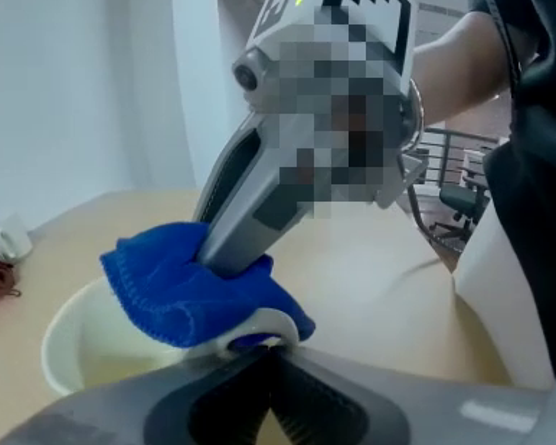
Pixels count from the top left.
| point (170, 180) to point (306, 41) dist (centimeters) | 105 |
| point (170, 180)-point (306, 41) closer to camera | point (306, 41) |
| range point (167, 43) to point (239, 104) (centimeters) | 130 |
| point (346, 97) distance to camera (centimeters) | 9 |
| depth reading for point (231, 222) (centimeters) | 10 |
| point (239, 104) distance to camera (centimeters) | 196 |
